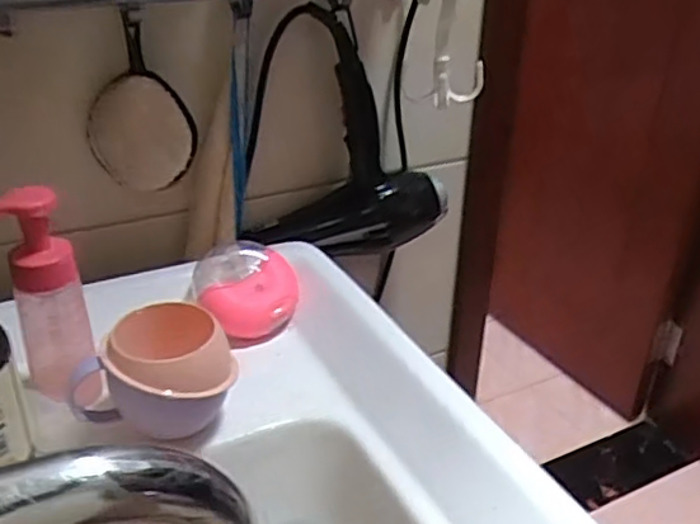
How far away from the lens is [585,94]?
1.752 m

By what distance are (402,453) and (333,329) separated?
0.530ft

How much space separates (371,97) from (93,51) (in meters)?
0.308

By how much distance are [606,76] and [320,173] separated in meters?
1.142

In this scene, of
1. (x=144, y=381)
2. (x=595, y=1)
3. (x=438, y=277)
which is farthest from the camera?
(x=595, y=1)

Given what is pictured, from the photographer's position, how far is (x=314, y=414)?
2.012ft

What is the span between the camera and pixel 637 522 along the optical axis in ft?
4.973

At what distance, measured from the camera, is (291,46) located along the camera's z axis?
29.45 inches

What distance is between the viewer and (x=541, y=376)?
195.6 cm

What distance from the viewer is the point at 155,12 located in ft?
2.010

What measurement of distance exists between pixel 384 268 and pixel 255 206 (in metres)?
0.207

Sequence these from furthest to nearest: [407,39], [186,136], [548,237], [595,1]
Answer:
[548,237] → [595,1] → [407,39] → [186,136]

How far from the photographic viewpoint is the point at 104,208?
73.9 cm

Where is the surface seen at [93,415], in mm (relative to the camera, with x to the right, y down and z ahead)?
(-196, 117, 563)

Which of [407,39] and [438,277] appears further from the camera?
[438,277]

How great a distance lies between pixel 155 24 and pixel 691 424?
155.7cm

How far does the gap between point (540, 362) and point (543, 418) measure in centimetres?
19.1

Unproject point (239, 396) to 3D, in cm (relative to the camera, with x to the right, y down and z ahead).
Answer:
(-9.5, 11.6, 63.1)

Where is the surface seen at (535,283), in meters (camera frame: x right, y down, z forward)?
(0.478, 0.056, 1.880)

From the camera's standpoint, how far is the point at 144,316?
0.563 meters

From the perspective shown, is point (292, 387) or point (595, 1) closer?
point (292, 387)

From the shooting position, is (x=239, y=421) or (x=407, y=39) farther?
(x=407, y=39)

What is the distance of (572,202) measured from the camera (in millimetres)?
1899
